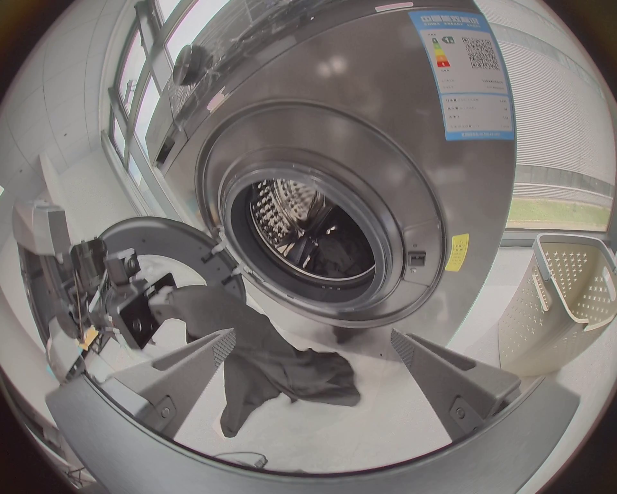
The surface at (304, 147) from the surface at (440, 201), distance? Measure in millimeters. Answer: 147
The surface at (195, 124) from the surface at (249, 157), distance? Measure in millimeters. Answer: 102
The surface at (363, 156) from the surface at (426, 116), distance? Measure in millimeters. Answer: 66
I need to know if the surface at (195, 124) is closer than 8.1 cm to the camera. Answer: no
